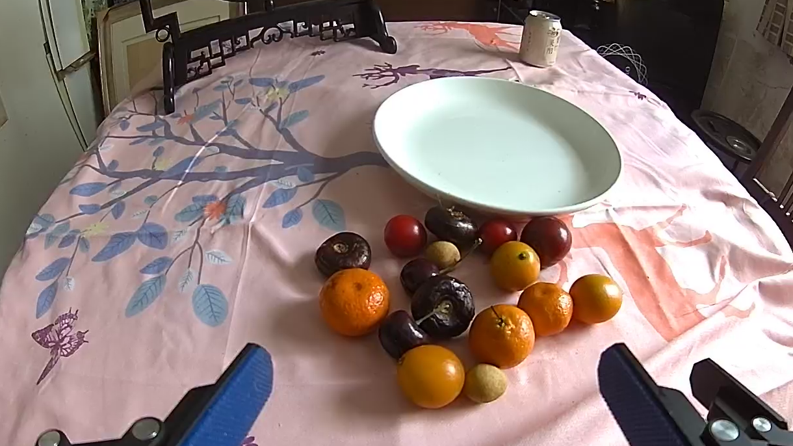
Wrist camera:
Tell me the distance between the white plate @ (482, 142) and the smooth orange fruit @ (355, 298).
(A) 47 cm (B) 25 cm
B
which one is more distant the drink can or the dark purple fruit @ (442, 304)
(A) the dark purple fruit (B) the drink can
B
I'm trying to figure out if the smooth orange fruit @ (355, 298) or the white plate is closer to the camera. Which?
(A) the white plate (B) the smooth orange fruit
B
